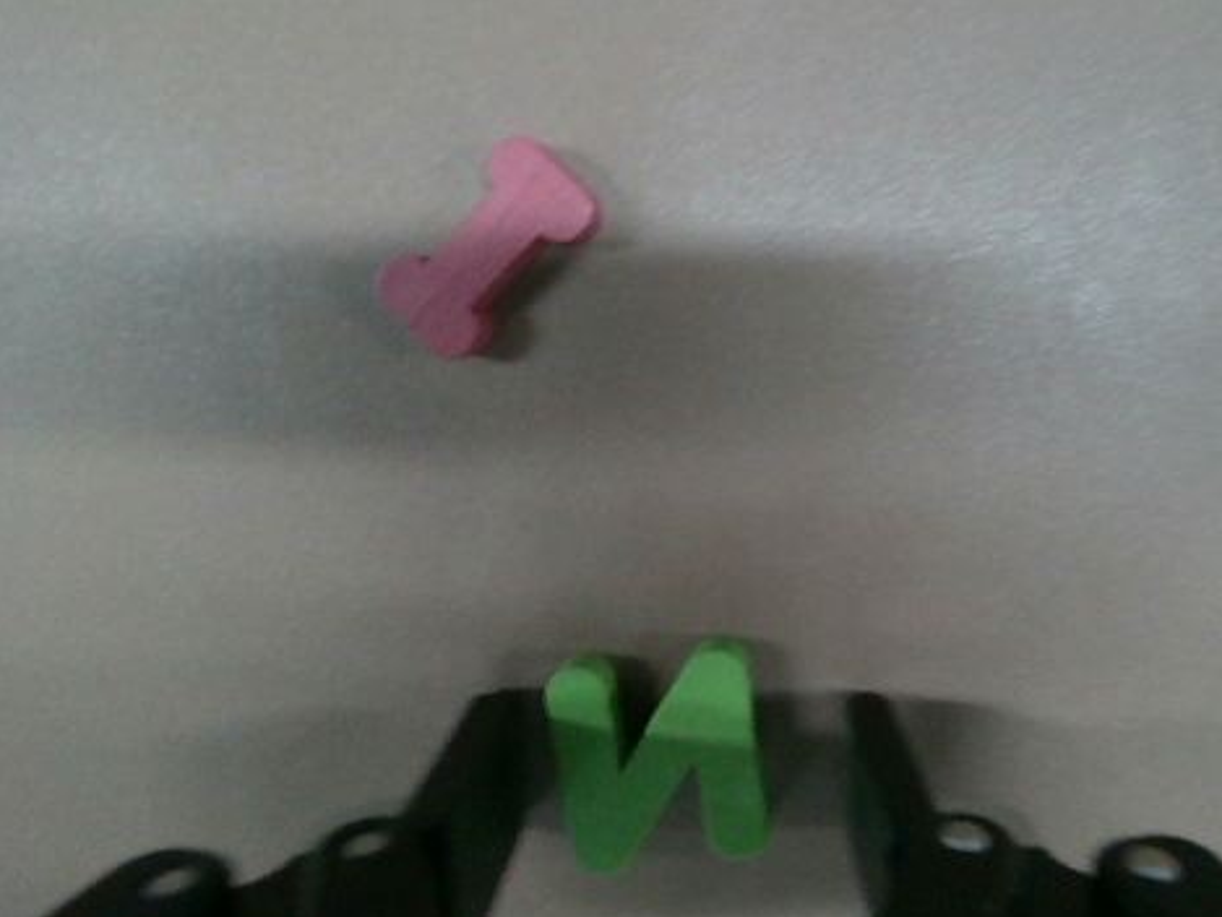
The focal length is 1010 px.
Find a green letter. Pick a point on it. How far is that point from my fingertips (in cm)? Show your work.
Where the fingertips would meet: pixel (682, 738), depth ≈ 16.4 cm
Green letter: pixel (618, 795), depth ≈ 14.4 cm
Forward = object depth - fingertip depth = 14.4 - 16.4 = -2.0 cm
Right of the fingertips ≈ -0.8 cm
Down from the fingertips ≈ 0.1 cm
Distance = √(forward² + right² + down²) = √((-2.0)² + (-0.8)² + 0.1²) = 2.2 cm
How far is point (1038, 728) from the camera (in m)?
0.15
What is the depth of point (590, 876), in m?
0.15
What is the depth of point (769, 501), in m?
0.15
